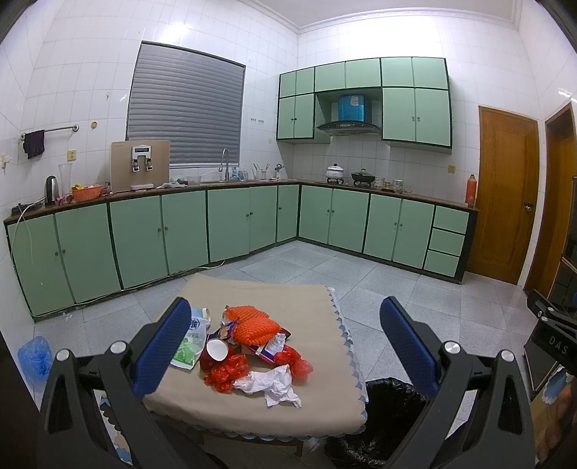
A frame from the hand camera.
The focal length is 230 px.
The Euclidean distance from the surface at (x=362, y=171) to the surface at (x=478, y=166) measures 5.0 ft.
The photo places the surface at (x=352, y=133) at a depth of 9.1 ft.
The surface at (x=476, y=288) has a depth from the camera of 5.9 ft.
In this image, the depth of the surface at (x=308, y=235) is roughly 10.0 ft.
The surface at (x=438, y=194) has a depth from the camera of 7.7 ft.
